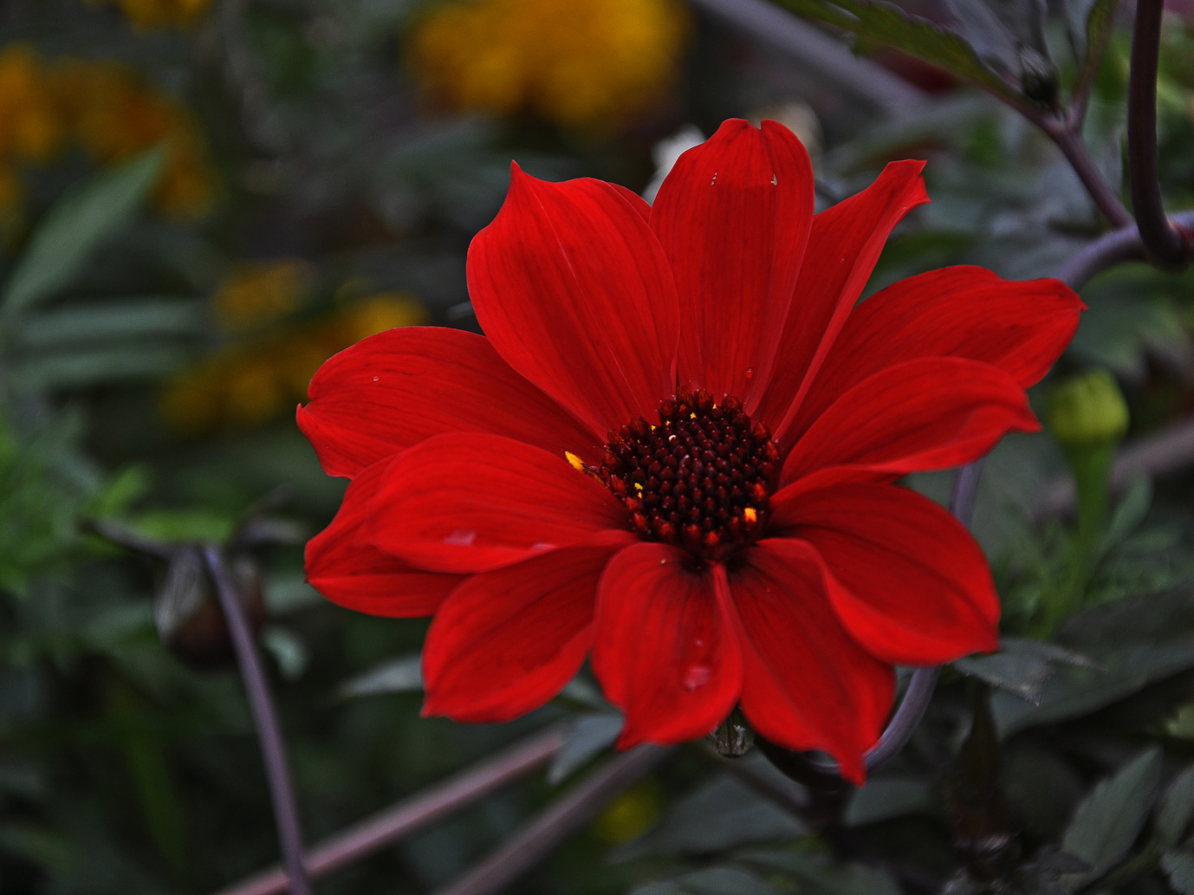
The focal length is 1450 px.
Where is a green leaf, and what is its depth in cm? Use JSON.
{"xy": [111, 321], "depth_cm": 29.6}
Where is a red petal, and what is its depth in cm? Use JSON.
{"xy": [424, 398], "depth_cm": 16.3}
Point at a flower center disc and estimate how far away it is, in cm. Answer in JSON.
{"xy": [695, 474], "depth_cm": 17.0}
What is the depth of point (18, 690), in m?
0.257
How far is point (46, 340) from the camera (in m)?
0.297
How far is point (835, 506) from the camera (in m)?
0.154
